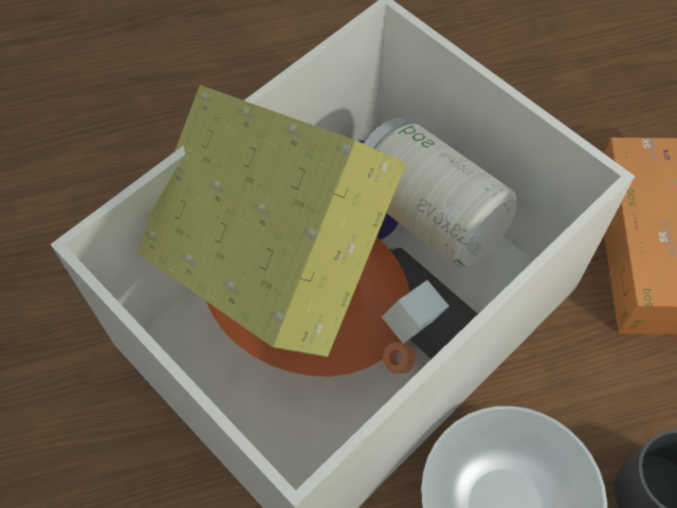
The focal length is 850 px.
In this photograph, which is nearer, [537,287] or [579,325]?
[537,287]

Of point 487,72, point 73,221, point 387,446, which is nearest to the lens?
point 387,446

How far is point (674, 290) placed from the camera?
85.0 centimetres

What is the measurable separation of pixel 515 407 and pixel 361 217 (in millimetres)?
291

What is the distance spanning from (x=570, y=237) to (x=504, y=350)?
17.9cm

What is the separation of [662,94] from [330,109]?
0.44 metres

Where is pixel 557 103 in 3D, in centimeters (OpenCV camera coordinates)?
(27.0, -18.6, 105.0)

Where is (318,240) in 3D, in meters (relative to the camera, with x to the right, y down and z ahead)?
(-0.014, -0.010, 0.616)

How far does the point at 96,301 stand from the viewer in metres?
0.73

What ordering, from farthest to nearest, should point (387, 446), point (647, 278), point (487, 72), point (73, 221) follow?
point (73, 221)
point (647, 278)
point (487, 72)
point (387, 446)

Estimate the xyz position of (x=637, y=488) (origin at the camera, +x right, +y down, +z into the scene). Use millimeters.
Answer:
(267, 209, 762)

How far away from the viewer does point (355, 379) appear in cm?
88.0

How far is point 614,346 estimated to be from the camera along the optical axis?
89.7 centimetres

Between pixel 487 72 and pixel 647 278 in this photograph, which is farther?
pixel 647 278

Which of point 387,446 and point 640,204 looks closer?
point 387,446

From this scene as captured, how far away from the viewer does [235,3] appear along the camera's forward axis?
1.14 metres

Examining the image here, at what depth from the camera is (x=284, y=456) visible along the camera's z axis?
2.765 ft

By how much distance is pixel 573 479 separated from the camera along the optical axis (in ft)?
2.65

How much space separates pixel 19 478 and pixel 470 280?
0.51 meters

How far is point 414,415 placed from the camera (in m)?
0.71

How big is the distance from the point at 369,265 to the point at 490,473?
236 mm

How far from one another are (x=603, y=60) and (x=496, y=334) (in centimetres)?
49.6

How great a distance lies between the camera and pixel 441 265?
37.08 inches
